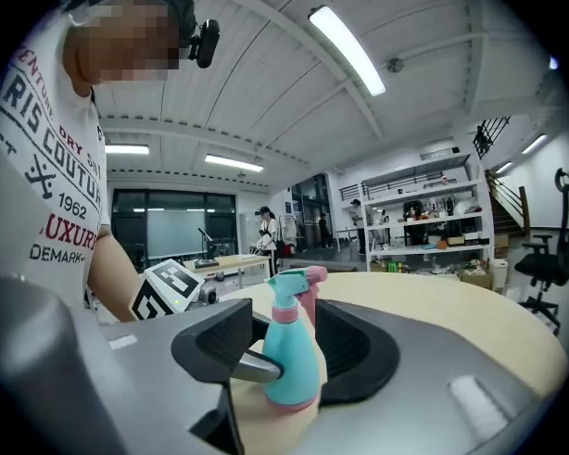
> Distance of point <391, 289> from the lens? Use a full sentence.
The camera is separated from point <391, 289> by 0.44 m.
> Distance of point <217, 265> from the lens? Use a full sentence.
The camera is separated from point <217, 265> by 1.36 m.
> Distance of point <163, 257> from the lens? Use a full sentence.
The camera is separated from point <163, 257> by 2.95 m.
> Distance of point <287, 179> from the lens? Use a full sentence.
The camera is separated from point <287, 179> by 4.09 m.
